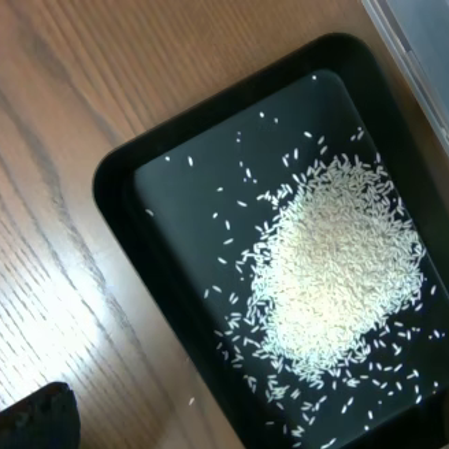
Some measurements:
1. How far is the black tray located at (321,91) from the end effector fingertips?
0.251m
